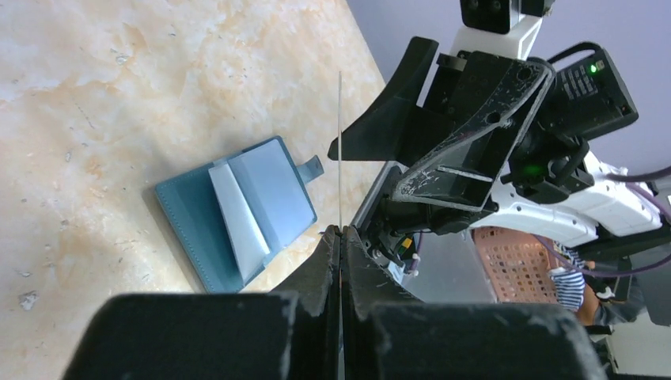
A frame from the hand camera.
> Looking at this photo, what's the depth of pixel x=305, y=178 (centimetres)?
The range from the camera to pixel x=305, y=178 is 38.0 cm.
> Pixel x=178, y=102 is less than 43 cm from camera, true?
yes
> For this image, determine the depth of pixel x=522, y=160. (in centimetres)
The camera is separated from pixel x=522, y=160 by 31.6 cm.
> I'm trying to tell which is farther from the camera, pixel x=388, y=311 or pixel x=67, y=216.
Of pixel x=388, y=311 and pixel x=67, y=216, the more remote from the camera is pixel x=67, y=216.
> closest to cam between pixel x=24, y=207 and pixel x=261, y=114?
In this photo, of pixel x=24, y=207 and pixel x=261, y=114, the one closer to the camera is pixel x=24, y=207.
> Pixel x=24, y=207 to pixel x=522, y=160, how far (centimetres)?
As the crow flies, pixel x=24, y=207 to pixel x=522, y=160 is 37.0 cm.
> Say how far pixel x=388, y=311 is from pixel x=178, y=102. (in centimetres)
The segment joining pixel x=388, y=311 and pixel x=178, y=102 has a length of 29.7 cm.
